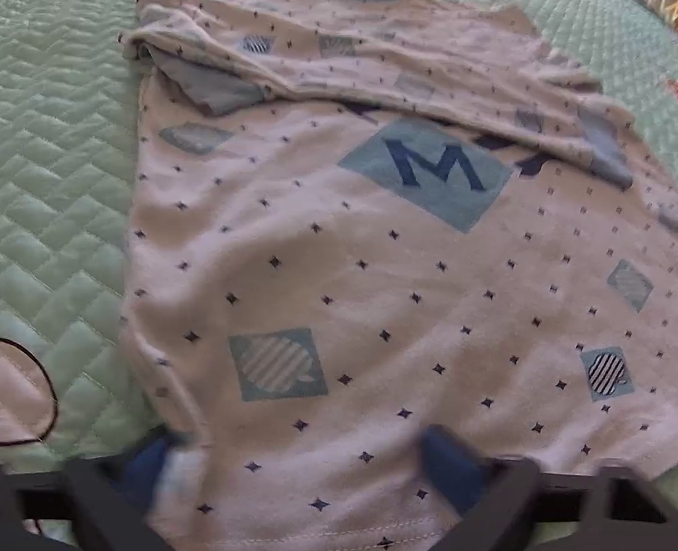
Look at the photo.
the shirt @ column 361, row 296 observed depth (inches)	6.9
more distant of pixel column 187, row 176 / pixel column 581, row 231	pixel column 581, row 231
Euclidean pixel column 581, row 231–the shirt @ column 361, row 296 (inches)	5.3
